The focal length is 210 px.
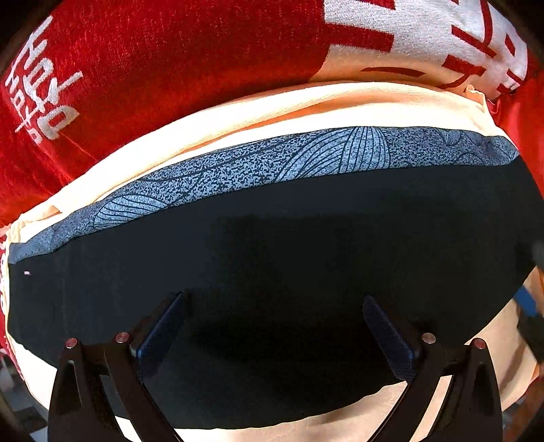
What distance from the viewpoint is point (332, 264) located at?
119mm

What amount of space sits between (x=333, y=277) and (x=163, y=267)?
11.2 centimetres

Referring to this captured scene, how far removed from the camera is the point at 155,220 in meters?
0.14

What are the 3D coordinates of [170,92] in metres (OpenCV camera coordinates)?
(-0.092, -0.122, 0.139)

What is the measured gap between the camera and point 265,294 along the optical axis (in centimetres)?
11.9

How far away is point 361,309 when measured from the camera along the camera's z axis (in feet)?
0.36

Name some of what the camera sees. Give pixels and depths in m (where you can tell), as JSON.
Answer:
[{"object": "peach cloth", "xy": [306, 101], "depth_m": 0.141}, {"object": "red blanket", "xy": [169, 68], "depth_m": 0.116}, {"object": "grey-blue patterned band", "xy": [306, 159]}]

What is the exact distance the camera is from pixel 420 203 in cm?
12.1

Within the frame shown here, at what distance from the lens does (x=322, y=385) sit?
0.10 m

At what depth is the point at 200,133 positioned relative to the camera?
155 mm

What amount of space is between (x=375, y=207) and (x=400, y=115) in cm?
9.6

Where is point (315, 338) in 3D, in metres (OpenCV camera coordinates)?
(0.024, 0.064, 0.109)

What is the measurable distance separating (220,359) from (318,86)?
0.700 ft

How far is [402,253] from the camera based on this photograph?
0.379ft

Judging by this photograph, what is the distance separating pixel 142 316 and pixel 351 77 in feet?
0.88
